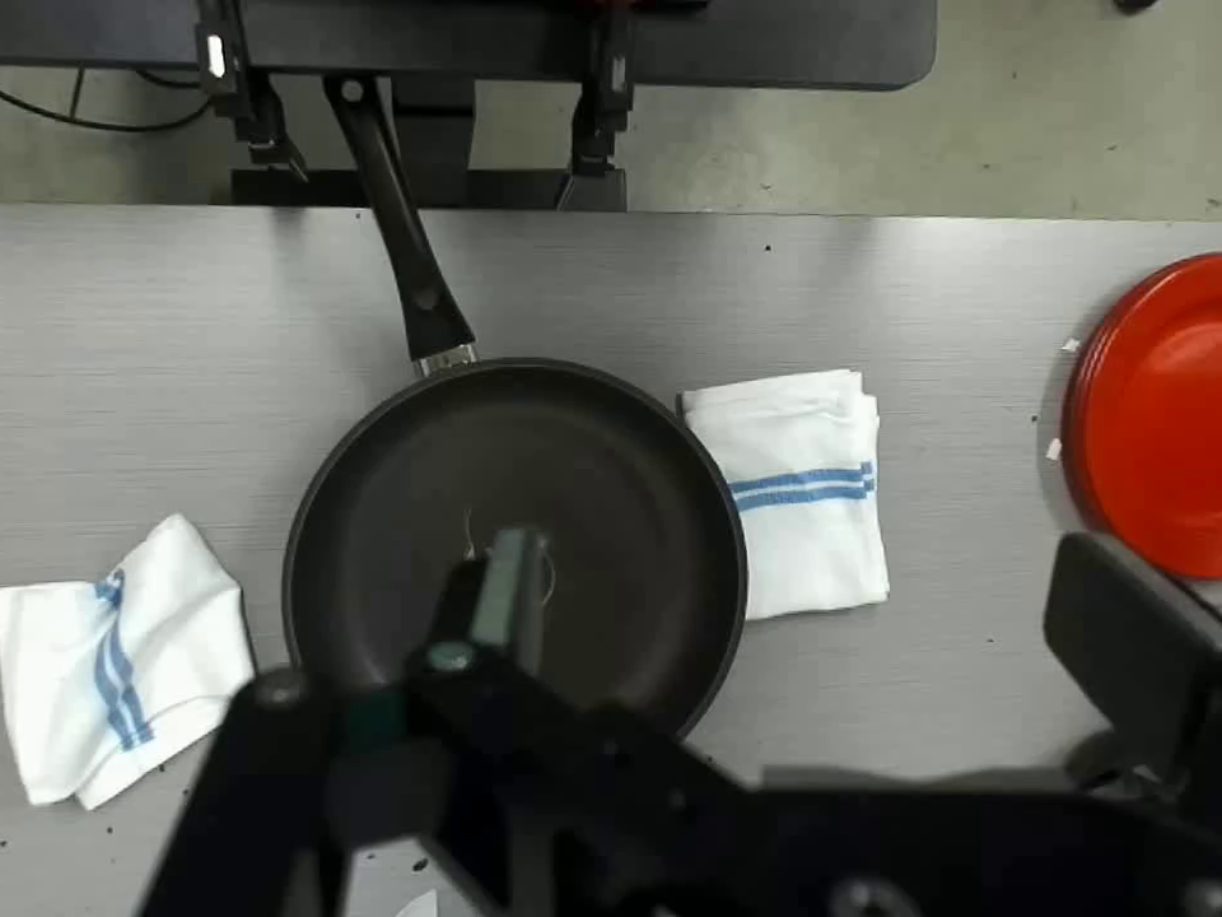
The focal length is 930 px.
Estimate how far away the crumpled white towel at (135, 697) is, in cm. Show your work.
Actual span ≈ 13.3 cm
Opposite edges: (86, 581), (163, 763)
Span in the image = √((163 − 86)² + (763 − 581)²) = 198 px
Distance = focal length × actual span ÷ span in the image = 930 × 13.3 ÷ 198 = 62.5 cm
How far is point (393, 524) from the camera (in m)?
0.66
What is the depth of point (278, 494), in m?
0.65
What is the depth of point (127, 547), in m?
0.63
